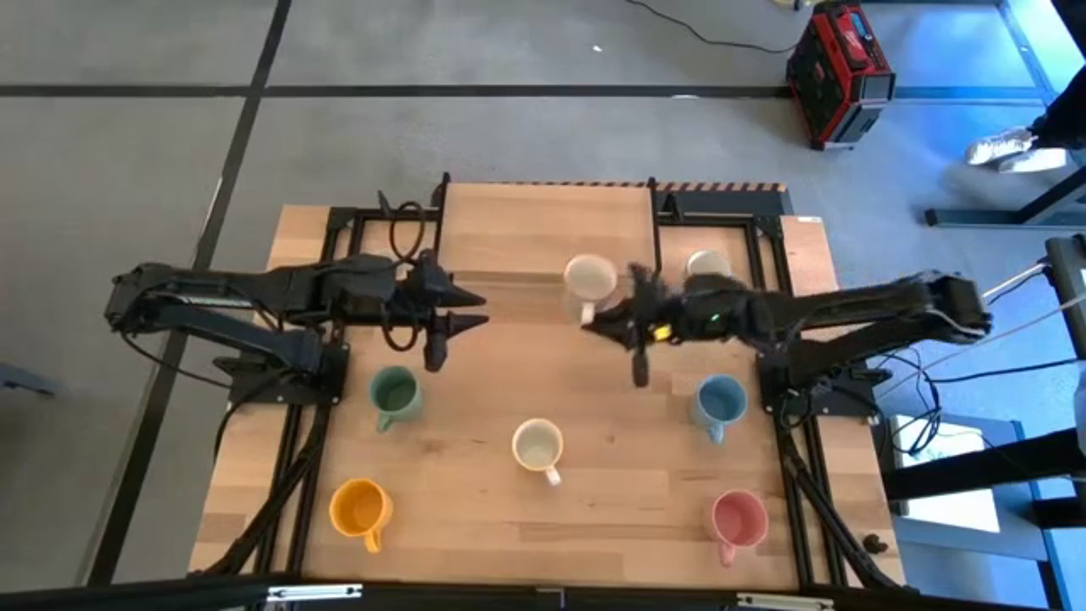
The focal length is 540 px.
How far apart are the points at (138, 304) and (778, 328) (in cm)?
83.8
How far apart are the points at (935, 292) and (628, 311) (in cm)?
40.7
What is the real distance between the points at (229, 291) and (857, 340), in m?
0.900
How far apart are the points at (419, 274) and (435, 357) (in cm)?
11.2
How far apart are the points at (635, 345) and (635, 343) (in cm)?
0.4
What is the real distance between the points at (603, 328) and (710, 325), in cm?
15.4
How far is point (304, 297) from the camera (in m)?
0.686
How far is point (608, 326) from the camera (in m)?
0.796
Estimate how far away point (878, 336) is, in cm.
80.0
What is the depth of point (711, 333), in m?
0.758
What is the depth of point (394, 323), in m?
0.743
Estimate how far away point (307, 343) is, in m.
0.923
